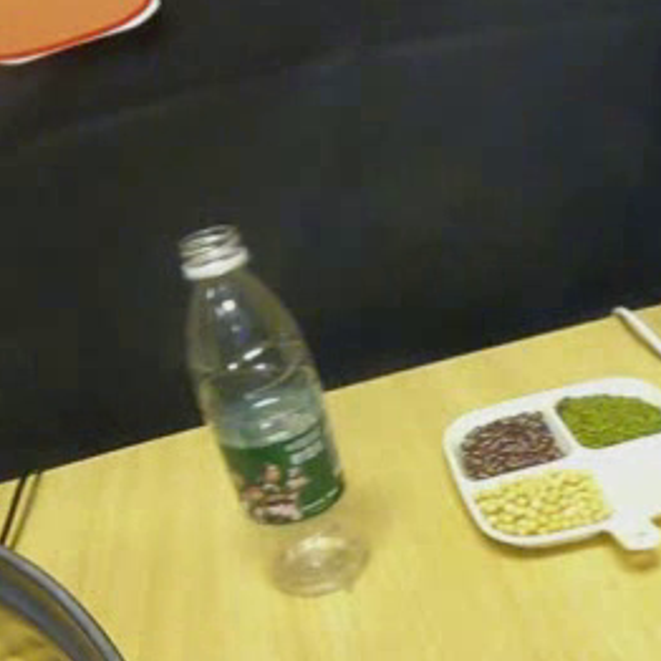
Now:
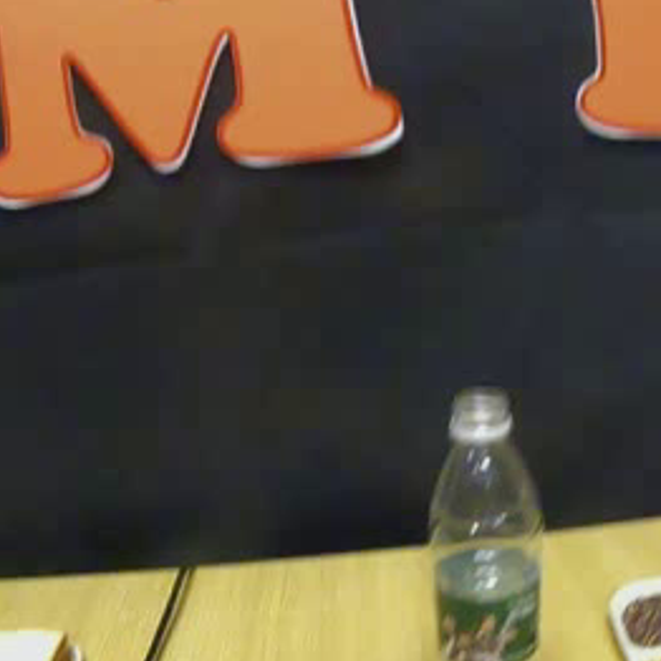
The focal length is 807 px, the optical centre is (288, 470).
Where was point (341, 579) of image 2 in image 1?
[177, 455]
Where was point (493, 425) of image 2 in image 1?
[226, 259]
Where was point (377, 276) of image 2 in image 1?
[157, 151]
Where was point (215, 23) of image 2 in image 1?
out of view
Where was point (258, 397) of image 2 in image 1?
[67, 292]
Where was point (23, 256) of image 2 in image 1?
out of view
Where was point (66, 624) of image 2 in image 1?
out of view
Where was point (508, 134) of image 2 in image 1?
out of view
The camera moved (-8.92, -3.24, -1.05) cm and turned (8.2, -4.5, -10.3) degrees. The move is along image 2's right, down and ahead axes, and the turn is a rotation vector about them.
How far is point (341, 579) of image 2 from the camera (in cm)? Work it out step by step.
Match in image 1: (177, 455)
Lens distortion: too large to triangulate
Depth by eye ≈ 68.7 cm
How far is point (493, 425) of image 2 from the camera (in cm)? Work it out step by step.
Match in image 1: (226, 259)
Lens distortion: too large to triangulate
Depth by eye ≈ 41.1 cm
